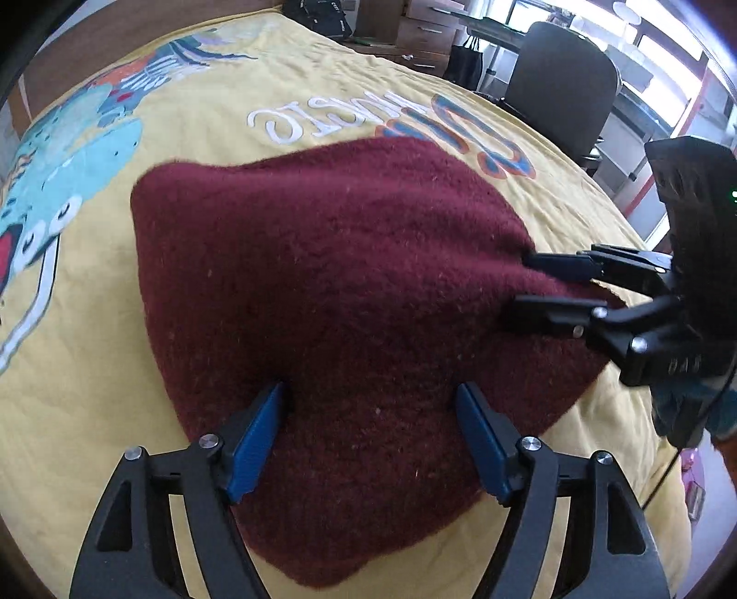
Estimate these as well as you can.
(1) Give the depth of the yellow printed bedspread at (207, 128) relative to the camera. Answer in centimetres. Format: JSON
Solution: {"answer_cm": 23.6}
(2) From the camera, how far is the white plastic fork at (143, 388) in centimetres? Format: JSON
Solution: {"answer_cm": null}
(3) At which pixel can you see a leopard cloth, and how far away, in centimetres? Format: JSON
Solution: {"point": null, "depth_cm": null}
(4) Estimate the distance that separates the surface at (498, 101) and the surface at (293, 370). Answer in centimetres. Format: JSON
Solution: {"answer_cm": 127.2}
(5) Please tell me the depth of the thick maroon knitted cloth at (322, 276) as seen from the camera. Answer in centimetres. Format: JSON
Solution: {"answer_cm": 11.1}
